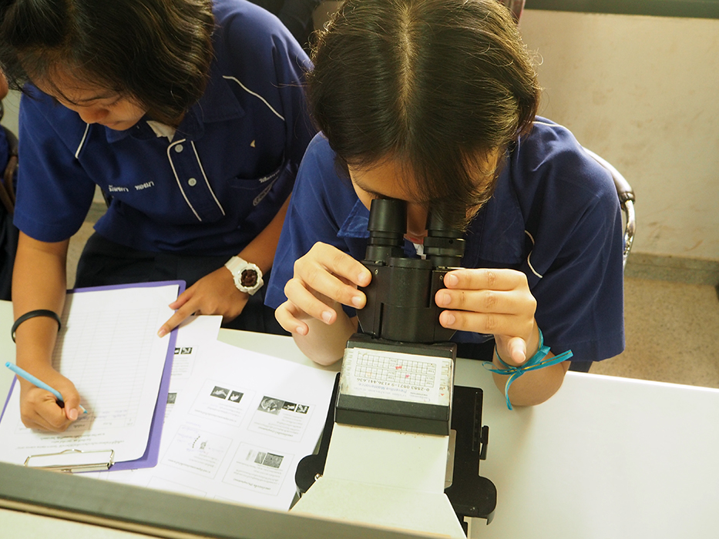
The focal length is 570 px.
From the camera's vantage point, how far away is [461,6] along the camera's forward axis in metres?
0.69

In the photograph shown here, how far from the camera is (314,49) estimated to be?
0.81 meters

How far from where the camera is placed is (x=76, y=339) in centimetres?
118

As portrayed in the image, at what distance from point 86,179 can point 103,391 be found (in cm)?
53

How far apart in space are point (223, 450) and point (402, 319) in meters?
0.46

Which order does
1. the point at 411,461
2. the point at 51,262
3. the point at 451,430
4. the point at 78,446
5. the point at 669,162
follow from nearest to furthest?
the point at 411,461, the point at 451,430, the point at 78,446, the point at 51,262, the point at 669,162

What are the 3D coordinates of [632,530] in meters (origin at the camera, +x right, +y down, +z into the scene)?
(0.41, 0.39, 0.85)

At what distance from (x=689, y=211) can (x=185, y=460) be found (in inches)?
92.5

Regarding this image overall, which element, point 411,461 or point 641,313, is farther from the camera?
point 641,313

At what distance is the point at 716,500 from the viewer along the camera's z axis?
869mm

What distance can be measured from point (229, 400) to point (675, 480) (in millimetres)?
750

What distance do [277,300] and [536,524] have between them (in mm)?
607

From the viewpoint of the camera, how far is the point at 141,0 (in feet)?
3.11

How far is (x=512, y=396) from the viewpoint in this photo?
3.18 feet

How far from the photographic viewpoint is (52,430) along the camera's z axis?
1.03 m

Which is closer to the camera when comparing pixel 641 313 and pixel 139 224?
pixel 139 224

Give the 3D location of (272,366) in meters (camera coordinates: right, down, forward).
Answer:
(-0.16, 0.18, 1.08)

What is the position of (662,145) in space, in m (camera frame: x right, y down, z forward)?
(1.23, -0.51, 2.30)

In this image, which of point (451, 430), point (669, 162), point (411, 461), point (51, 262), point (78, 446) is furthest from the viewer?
point (669, 162)

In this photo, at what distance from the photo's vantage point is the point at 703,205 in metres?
2.41

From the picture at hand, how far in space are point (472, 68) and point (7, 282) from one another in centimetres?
145

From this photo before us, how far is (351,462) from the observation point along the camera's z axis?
62cm

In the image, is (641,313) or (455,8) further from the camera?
(641,313)
